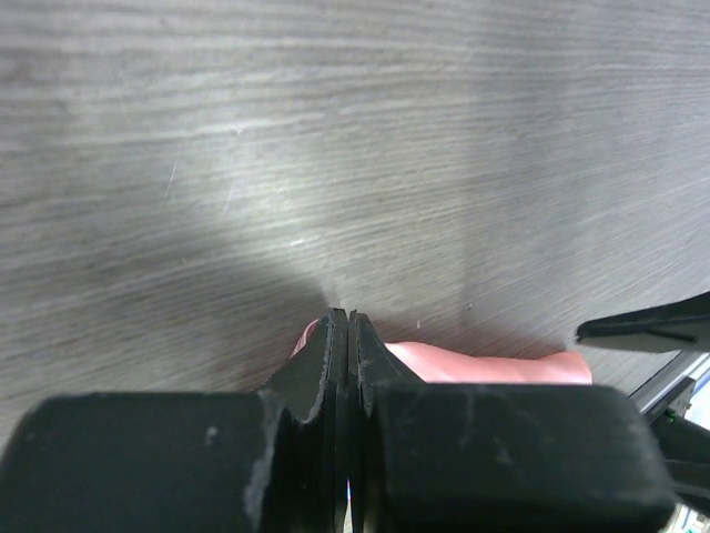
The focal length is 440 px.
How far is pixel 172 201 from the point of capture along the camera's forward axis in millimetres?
115

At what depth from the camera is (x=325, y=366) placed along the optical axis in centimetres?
9.3

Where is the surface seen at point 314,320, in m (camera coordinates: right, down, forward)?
(-0.015, 0.018, 0.156)

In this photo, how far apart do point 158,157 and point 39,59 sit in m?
0.030

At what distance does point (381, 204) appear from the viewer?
0.159 meters

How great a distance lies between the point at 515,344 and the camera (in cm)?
24.9

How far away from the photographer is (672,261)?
1.227ft

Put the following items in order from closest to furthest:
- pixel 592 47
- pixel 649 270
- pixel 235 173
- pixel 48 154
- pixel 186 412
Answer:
pixel 186 412
pixel 48 154
pixel 235 173
pixel 592 47
pixel 649 270

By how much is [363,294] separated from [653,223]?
0.273m

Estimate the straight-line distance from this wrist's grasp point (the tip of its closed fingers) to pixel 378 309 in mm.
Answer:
27

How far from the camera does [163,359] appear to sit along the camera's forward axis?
0.415ft

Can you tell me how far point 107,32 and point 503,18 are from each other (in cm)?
14.1

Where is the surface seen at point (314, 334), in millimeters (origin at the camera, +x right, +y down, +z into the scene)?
(-11, 18, 117)

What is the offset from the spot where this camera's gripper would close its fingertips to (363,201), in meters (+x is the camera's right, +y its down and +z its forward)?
(0.006, -0.042, 0.004)

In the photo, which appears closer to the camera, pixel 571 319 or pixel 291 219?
pixel 291 219

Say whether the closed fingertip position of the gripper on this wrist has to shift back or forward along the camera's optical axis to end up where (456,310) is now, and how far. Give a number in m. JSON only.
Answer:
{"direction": "forward", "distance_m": 0.056}

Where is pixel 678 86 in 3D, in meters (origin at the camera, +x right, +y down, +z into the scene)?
(0.208, -0.118, 0.278)

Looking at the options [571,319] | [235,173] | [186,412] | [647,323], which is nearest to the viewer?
[186,412]

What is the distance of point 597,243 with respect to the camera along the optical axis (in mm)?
275

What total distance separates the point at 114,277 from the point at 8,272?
0.072ft

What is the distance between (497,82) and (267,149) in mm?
105

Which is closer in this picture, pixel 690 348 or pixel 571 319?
pixel 690 348

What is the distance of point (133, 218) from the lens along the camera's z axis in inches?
4.36

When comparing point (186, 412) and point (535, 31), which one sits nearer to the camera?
point (186, 412)

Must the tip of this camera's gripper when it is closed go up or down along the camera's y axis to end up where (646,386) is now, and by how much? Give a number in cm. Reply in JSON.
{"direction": "down", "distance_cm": 10.1}

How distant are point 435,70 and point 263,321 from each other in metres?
0.107

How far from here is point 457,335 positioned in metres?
0.211
